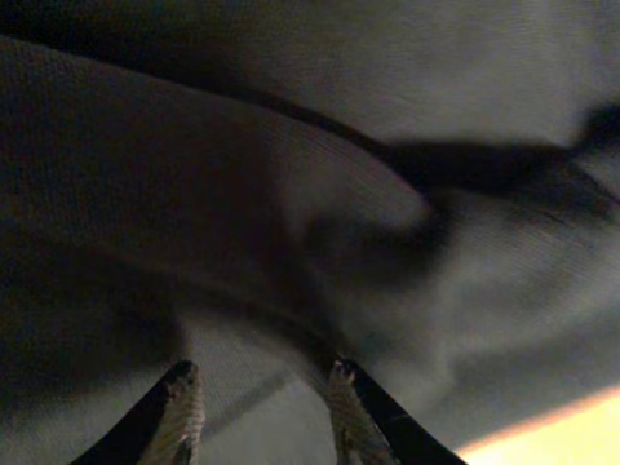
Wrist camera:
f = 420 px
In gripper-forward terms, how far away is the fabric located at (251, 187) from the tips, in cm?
2.2
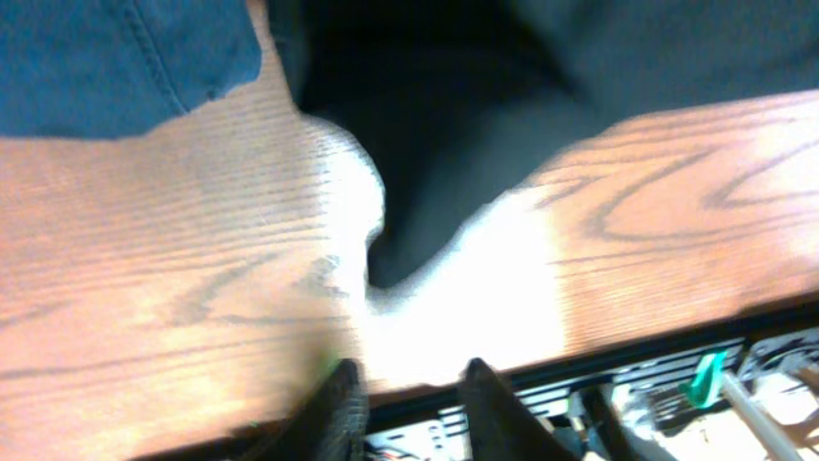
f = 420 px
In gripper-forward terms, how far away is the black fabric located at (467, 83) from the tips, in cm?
14.3
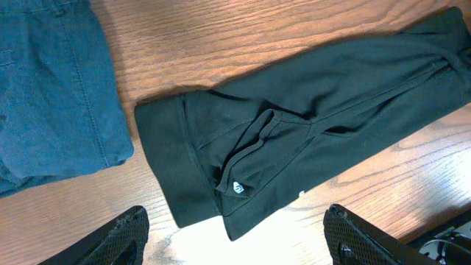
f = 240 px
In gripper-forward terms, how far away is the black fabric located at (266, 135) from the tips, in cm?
25.7
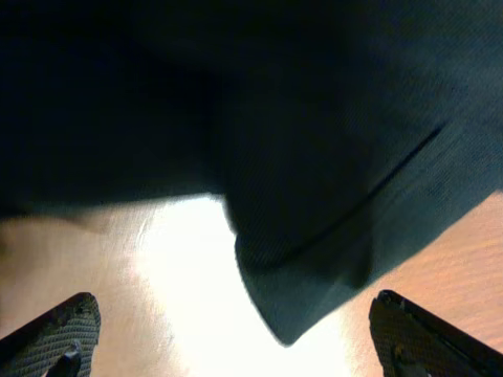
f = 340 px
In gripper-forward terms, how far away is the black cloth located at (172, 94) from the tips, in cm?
3.7
